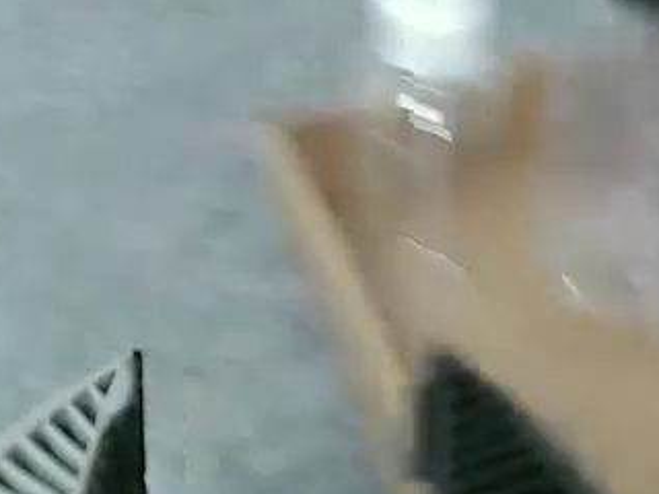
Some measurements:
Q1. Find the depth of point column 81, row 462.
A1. 10.1 centimetres

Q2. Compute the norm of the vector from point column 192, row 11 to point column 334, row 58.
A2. 8.4 centimetres

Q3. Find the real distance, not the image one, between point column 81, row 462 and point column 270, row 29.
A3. 40.7 centimetres

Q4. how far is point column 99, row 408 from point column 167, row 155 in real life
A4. 32.0 centimetres

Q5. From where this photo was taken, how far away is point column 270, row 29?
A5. 48.4 centimetres

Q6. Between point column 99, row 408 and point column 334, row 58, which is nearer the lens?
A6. point column 99, row 408

